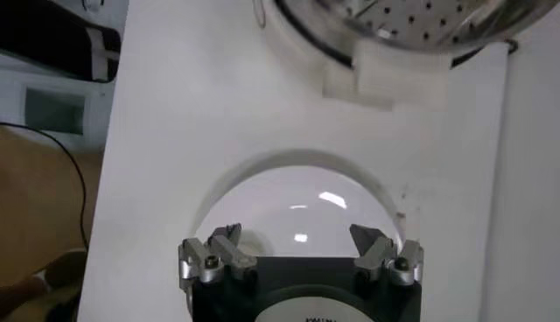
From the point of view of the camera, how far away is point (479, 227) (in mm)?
455

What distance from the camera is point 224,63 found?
16.56 inches

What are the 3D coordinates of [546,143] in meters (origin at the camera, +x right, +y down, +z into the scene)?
(0.372, -0.030, 0.406)

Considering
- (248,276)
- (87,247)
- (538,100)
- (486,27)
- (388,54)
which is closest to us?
(248,276)

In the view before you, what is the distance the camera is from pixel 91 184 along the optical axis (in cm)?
104.9

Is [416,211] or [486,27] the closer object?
[486,27]

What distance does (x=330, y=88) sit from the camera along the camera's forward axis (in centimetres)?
30.1

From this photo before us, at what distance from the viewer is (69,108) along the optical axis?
89.6cm

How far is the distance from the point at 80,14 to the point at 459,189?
3.662 feet

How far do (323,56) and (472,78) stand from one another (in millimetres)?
318

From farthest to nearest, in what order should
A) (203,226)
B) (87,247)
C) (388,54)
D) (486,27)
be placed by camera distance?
(87,247), (203,226), (486,27), (388,54)

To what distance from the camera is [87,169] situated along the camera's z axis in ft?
3.360

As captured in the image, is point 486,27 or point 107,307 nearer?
point 486,27

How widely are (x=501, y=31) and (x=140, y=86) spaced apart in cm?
41.7

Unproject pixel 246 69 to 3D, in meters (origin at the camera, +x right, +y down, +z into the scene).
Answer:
(-0.054, -0.139, 0.424)

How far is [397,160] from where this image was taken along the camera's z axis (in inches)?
17.47

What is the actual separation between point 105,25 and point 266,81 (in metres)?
0.764

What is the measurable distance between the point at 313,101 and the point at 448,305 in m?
0.378

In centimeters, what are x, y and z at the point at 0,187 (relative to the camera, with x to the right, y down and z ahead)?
(-101.8, 8.4, 103.8)

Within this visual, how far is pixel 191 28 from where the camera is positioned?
417 mm

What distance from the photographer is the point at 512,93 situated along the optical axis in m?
0.459

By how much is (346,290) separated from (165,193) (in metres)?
0.330

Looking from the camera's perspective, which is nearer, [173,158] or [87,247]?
[173,158]
